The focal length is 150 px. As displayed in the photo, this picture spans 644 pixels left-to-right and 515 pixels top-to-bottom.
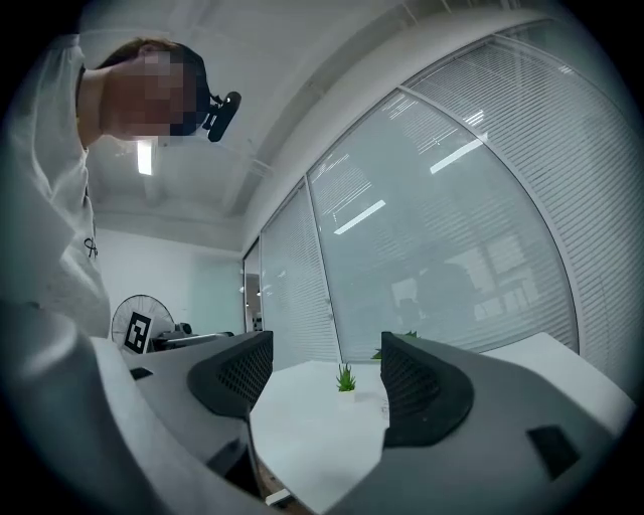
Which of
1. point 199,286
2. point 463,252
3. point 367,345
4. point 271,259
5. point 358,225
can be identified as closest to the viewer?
point 463,252

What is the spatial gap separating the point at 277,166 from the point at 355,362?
235.3 centimetres

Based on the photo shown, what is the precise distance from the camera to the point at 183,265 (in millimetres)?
1796

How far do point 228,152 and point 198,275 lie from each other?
6.156 ft

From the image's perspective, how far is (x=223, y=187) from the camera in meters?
2.23

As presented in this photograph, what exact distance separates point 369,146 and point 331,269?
82.9 cm

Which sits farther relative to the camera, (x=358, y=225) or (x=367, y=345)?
(x=358, y=225)

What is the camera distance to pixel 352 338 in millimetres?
749

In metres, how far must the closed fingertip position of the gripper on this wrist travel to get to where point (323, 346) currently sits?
0.91

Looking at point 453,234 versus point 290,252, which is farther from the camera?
point 290,252

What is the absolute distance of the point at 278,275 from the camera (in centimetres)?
141.0

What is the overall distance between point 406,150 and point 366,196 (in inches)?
13.12

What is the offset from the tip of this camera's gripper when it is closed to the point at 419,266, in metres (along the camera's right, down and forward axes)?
(0.401, -0.023, 0.469)

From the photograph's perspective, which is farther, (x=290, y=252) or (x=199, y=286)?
(x=199, y=286)

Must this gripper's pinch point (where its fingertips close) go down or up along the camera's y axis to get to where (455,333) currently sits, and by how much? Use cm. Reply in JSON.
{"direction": "down", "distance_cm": 22.8}

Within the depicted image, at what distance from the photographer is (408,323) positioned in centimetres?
57.3

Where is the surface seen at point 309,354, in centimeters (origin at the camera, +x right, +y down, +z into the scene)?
(-10.4, 66.3, 95.0)

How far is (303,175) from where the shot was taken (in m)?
1.31

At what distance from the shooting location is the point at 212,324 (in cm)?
178.7

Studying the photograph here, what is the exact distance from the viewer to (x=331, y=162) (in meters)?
1.07

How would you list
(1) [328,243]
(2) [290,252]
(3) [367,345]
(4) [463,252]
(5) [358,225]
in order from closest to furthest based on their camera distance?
(4) [463,252] < (3) [367,345] < (5) [358,225] < (1) [328,243] < (2) [290,252]

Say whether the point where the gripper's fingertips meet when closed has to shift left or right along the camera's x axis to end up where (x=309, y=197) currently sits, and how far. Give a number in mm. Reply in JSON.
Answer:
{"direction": "left", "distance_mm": 116}

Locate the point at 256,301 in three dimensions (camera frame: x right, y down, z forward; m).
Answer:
(-1.130, 0.701, 2.343)

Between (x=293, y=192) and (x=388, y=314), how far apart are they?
1.37 meters

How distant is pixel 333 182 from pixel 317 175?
250 mm

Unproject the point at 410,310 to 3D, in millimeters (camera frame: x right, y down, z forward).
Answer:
(361, 218, 577)

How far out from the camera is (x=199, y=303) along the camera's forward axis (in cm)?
177.3
